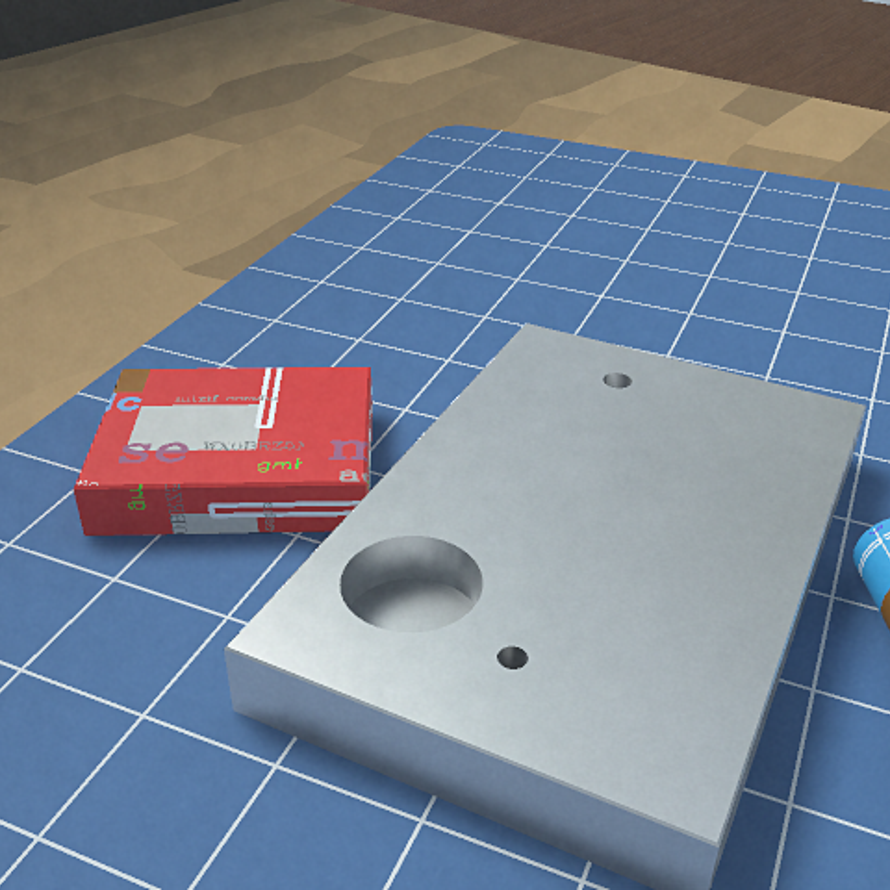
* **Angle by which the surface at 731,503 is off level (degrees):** 0°
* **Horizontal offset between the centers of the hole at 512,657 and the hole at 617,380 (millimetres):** 116 mm
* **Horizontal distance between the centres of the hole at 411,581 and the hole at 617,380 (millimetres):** 105 mm
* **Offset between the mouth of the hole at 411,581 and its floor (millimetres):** 14 mm
